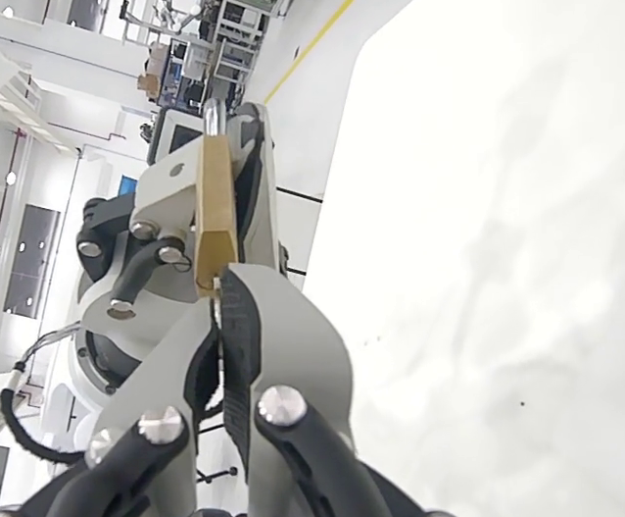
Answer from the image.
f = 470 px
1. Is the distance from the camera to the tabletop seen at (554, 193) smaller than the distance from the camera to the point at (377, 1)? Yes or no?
Yes
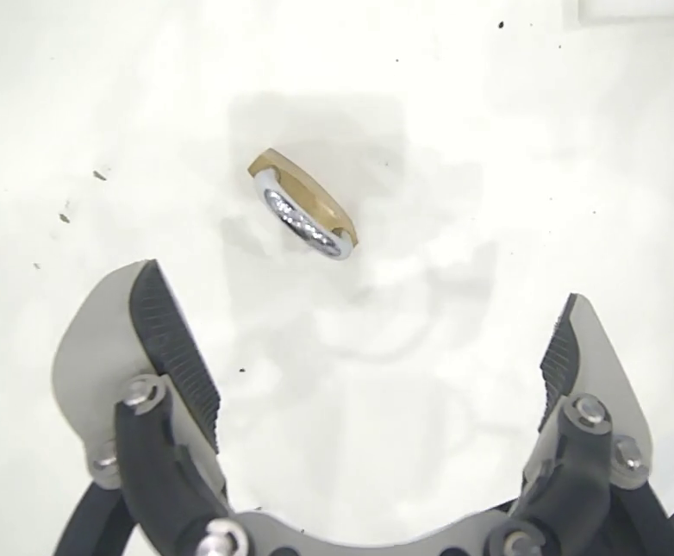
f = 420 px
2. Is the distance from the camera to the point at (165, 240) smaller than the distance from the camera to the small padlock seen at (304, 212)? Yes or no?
No
